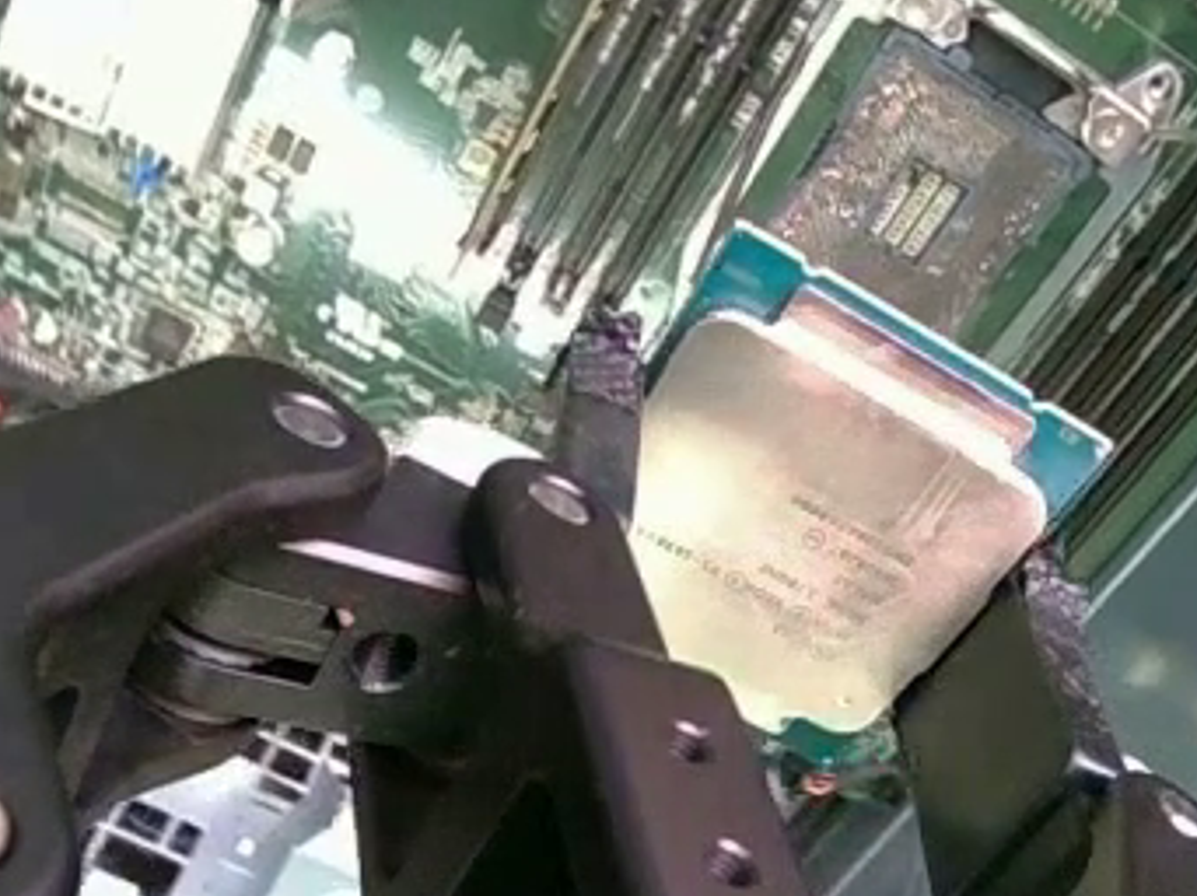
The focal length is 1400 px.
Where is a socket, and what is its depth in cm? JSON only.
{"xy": [964, 148], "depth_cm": 28.8}
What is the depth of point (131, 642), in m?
0.09
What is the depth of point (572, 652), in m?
0.09
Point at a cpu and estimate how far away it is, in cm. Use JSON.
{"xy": [831, 505], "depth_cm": 14.3}
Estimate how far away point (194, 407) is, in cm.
9.7
